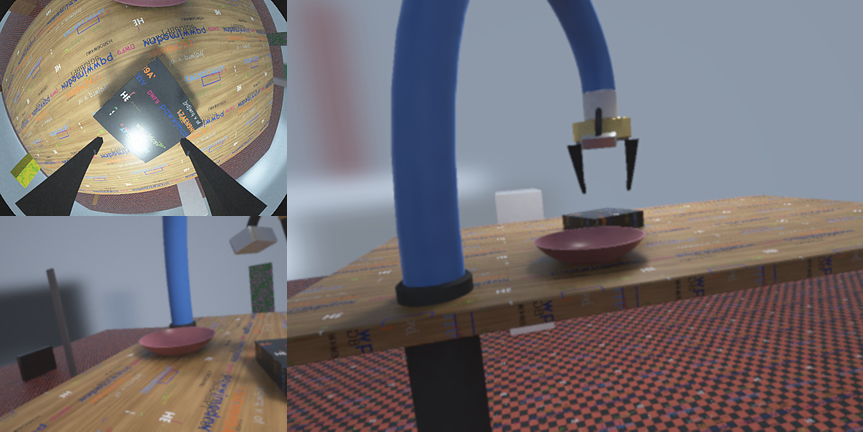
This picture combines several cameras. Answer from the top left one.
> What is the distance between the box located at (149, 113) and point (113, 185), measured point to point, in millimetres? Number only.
308
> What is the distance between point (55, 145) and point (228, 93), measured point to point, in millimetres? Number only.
486
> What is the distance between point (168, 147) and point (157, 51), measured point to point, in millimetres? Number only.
166
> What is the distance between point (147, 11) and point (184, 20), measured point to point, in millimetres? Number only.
70
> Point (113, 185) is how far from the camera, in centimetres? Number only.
27.6
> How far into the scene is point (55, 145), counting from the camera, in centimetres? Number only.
22.3
